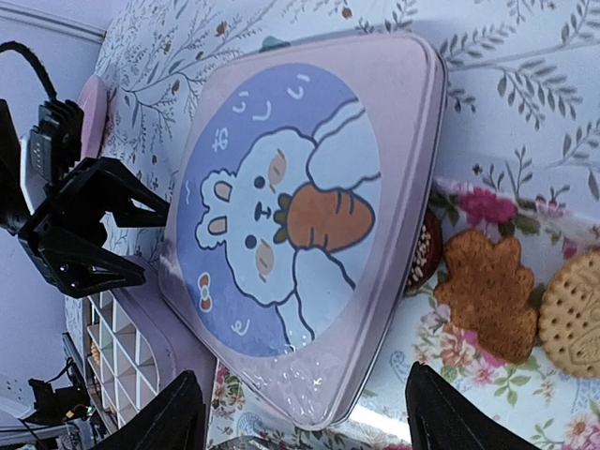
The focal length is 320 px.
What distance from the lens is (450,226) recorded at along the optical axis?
4.77 inches

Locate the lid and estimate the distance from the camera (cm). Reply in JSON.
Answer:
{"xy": [300, 216], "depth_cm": 14.4}

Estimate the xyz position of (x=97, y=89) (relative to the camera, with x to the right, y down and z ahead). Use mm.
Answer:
(-305, -200, 383)

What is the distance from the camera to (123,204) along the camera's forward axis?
25.0 centimetres

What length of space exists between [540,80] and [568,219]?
0.061 m

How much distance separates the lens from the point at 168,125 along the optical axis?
0.274m

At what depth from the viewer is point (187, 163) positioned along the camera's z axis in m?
0.223

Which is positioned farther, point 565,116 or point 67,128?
point 67,128

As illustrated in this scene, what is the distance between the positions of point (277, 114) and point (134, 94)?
0.288 meters

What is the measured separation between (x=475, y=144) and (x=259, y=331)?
13.3 cm

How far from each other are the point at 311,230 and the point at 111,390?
0.924 feet

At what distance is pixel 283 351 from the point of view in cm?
14.0

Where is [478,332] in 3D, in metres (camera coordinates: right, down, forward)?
(0.067, 0.041, 0.103)

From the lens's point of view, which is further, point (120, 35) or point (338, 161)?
point (120, 35)

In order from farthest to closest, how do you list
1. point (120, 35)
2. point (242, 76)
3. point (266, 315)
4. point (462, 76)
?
point (120, 35) → point (242, 76) → point (266, 315) → point (462, 76)

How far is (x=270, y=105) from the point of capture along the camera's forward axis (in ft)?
0.552

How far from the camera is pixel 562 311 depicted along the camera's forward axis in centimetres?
8.3

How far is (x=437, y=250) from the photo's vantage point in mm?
122
